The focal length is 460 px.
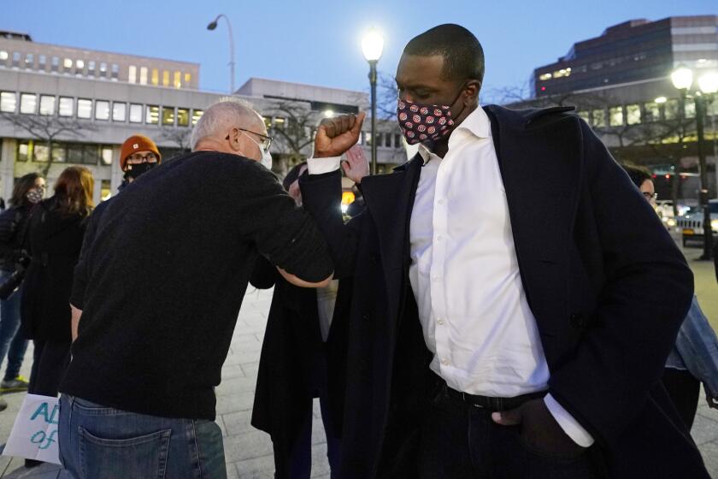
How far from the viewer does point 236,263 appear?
1651 millimetres

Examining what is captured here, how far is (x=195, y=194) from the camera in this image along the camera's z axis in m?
1.59

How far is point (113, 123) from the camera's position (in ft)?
161

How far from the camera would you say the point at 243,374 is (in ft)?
17.3

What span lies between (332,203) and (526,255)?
30.5 inches

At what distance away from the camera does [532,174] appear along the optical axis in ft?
4.81

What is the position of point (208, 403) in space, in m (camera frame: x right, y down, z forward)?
(-0.53, 0.57, 1.61)

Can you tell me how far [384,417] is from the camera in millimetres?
1580

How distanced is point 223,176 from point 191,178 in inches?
4.5

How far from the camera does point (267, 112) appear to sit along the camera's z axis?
46.6 meters

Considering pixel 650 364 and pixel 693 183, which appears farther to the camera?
pixel 693 183

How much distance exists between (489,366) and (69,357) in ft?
10.9

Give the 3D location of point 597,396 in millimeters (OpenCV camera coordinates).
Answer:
(642, 421, 1234)

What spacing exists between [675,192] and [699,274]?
81.1 feet

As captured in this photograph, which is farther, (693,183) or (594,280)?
(693,183)

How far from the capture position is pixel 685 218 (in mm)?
19484

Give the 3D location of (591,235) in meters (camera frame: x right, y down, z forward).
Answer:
(0.70, -0.01, 1.38)

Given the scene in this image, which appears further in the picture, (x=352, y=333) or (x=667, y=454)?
(x=352, y=333)

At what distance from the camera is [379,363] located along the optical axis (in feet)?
5.37

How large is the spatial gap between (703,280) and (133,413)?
1304cm

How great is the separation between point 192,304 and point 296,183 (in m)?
1.24

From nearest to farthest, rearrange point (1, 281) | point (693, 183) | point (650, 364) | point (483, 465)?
point (650, 364) → point (483, 465) → point (1, 281) → point (693, 183)

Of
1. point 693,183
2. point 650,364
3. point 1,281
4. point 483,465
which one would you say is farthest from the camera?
point 693,183
